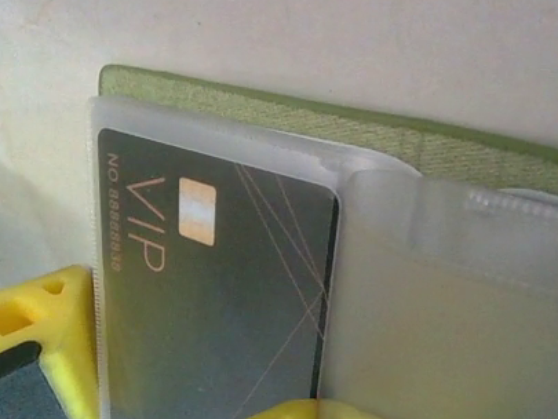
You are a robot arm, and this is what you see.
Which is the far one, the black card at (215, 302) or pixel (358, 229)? The black card at (215, 302).
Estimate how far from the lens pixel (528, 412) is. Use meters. 0.074 meters.
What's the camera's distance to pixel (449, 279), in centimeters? 7.8 centimeters.
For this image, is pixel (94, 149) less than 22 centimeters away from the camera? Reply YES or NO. YES.
